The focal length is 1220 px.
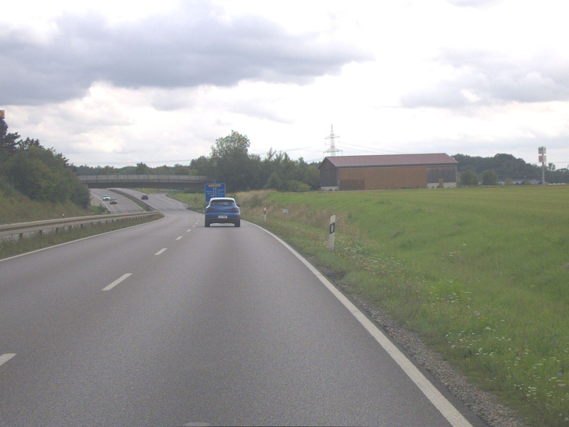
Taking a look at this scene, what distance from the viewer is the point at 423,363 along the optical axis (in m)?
11.0

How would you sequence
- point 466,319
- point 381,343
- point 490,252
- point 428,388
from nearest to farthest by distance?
point 428,388 → point 381,343 → point 466,319 → point 490,252

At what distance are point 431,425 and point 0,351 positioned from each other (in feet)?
17.6

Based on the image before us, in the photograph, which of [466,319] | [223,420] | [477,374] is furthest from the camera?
[466,319]

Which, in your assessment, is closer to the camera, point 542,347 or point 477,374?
point 477,374

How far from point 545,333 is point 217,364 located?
14.5ft

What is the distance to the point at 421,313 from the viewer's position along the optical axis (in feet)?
47.9

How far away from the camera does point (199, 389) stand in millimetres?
9451

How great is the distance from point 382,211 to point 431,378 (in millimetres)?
53165

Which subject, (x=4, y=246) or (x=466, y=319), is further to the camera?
(x=4, y=246)

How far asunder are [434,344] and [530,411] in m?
3.68

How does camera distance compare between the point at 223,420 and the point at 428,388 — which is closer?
the point at 223,420

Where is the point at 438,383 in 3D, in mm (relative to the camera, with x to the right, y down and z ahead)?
(1234, 1356, 9799)

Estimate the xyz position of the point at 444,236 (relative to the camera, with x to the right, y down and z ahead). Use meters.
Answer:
(4.72, 0.68, 35.95)

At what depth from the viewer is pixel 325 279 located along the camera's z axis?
21.3 meters

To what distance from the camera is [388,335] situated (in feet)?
43.0

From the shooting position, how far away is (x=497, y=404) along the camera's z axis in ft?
30.1

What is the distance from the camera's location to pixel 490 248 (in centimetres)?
2854

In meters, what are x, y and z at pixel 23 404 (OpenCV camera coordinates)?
(-1.89, 1.37, 8.80)

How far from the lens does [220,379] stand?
1002 cm

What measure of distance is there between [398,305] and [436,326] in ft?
8.93

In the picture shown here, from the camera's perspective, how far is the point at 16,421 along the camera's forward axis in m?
8.12

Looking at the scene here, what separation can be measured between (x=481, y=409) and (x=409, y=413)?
0.66 metres
